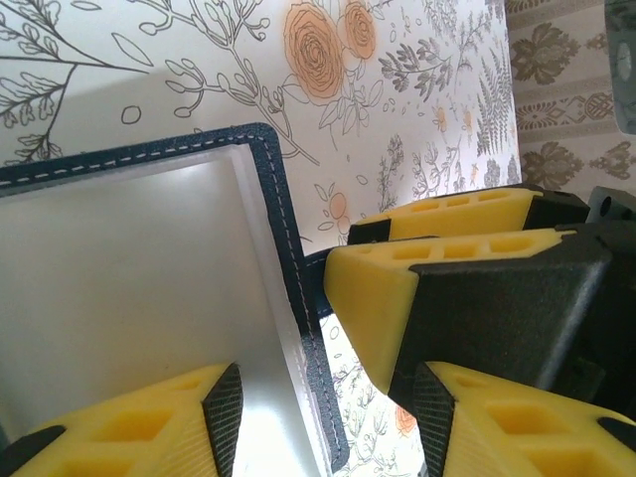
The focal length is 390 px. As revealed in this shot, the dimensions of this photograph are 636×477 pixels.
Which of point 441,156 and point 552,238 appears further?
point 441,156

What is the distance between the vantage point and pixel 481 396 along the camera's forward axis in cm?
7.1

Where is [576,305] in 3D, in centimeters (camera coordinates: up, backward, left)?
(-1.3, -7.5, -5.0)

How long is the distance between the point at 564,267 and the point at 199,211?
0.250 feet

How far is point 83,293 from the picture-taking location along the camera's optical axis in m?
0.079

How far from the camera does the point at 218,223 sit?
0.290ft

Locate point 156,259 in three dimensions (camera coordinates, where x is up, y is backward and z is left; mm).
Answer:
(-4, -83, 36)

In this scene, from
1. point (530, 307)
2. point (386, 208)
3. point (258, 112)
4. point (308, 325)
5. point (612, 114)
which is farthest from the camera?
point (612, 114)

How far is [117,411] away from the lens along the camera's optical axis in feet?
0.225

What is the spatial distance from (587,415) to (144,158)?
0.095 m

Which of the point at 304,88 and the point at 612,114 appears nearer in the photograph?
the point at 304,88

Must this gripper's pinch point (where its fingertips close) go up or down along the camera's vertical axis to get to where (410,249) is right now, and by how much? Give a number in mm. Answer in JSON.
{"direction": "up", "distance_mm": 31}

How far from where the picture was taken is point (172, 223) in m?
0.084

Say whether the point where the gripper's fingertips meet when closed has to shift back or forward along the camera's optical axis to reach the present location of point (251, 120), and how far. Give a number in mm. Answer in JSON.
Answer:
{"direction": "forward", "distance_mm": 42}

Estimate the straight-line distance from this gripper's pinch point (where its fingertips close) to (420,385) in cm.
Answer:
2.2

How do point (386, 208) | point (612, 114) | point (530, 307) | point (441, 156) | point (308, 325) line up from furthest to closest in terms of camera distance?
point (612, 114) → point (441, 156) → point (386, 208) → point (308, 325) → point (530, 307)

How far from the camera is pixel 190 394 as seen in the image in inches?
2.92

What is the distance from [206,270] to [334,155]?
0.334 ft

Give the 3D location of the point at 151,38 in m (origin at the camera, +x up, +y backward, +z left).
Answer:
(0.056, -0.107, 0.047)

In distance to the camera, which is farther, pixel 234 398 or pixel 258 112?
pixel 258 112

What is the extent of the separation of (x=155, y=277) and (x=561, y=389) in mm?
91

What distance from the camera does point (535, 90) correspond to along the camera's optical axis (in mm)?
478

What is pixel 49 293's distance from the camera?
0.076 metres

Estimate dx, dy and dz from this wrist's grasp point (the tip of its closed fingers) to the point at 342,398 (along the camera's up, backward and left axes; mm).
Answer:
(-41, -87, -8)

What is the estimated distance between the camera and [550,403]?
6.8 cm

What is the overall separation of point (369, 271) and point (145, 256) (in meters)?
0.052

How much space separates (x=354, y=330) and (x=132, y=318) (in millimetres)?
55
